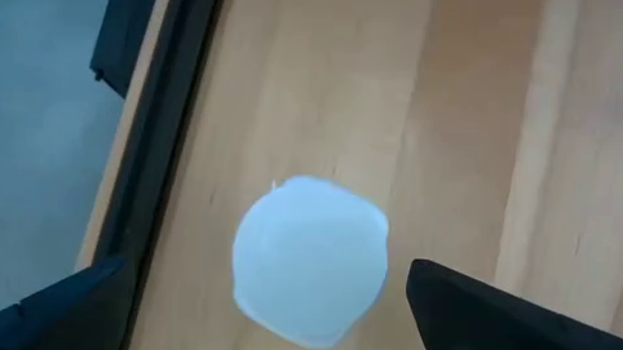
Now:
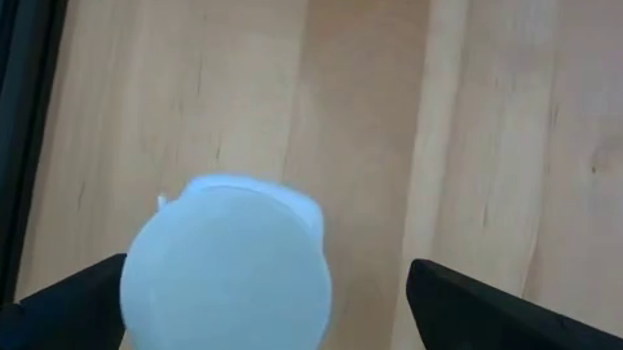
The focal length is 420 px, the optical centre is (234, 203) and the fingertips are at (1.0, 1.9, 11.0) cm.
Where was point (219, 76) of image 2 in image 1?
[336, 110]
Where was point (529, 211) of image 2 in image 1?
[621, 248]
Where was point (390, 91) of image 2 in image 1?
[492, 131]
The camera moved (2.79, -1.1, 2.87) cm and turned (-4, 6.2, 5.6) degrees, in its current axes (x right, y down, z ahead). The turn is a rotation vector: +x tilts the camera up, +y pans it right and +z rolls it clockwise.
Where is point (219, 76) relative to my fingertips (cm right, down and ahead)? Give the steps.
Same point in image 1: (336, 110)
Lens distortion: small
With the camera's turn undone = (336, 110) rotated by (4, -6.2, -5.6) degrees = (280, 73)
Disparity in x = 280 - 219 = 61 px
Pixels from centre = 280 - 234 = 46 px
Depth = (focal length × move right - pixels from centre × move ahead) / disparity = (420 × 2.79 - 46 × 2.87) / 61 = (1171.8 - 132.02) / 61 = 1039.78 / 61 = 17.0 cm
Right of the camera = (x - centre x) × depth / focal length = (219 - 234) × 17.0 / 420 = -0.6 cm
Down from the camera = (y - centre y) × depth / focal length = (76 - 203) × 17.0 / 420 = -5.1 cm
From the fingertips = (right, down, depth) - fingertips = (-0.6, -5.1, 17.0) - (1.0, 1.9, 11.0) = (-1.6, -7.0, 6.0) cm
Between the fingers? no
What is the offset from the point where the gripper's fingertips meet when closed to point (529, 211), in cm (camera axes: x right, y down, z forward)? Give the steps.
Same point in image 1: (621, 248)
Lens distortion: small
With the camera's turn undone = (621, 248) rotated by (4, -6.2, -5.6) degrees = (545, 183)
Disparity in y = 183 - 211 = -28 px
Pixels from centre = 183 - 203 = -20 px
Depth = (focal length × move down - pixels from centre × move ahead) / disparity = (420 × (-1.1) - (-20) × 2.87) / (-28) = (-462 - (-57.4)) / (-28) = -404.6 / (-28) = 14.5 cm
Right of the camera = (x - centre x) × depth / focal length = (529 - 234) × 14.5 / 420 = 10.2 cm
Down from the camera = (y - centre y) × depth / focal length = (211 - 203) × 14.5 / 420 = 0.3 cm
From the fingertips = (right, down, depth) - fingertips = (10.2, 0.3, 14.5) - (1.0, 1.9, 11.0) = (9.2, -1.6, 3.5) cm
Between the fingers? no
